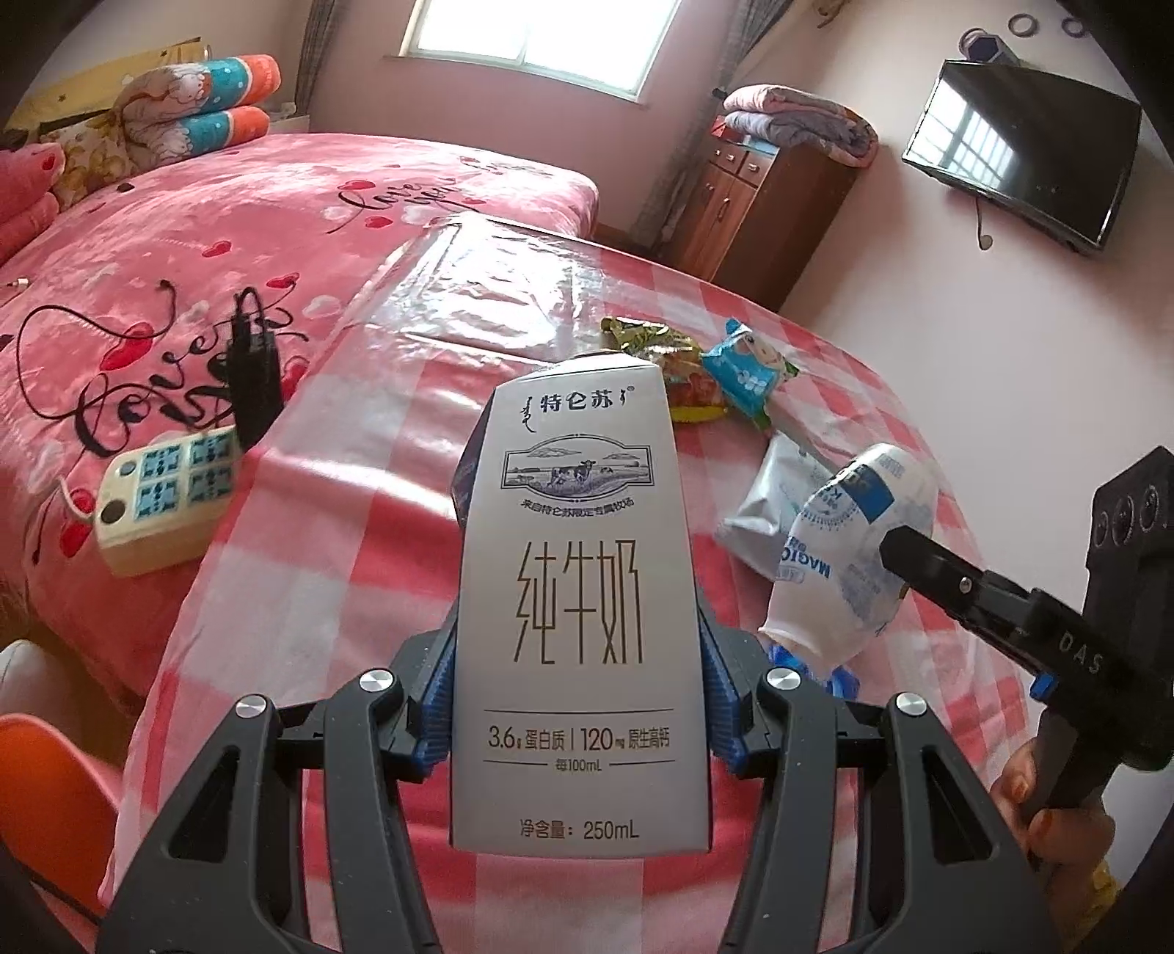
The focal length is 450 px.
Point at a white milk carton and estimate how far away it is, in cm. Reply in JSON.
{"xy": [580, 588], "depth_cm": 9.6}
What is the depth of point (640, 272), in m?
0.422
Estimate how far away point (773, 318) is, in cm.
47.1
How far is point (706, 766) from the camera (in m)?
0.077
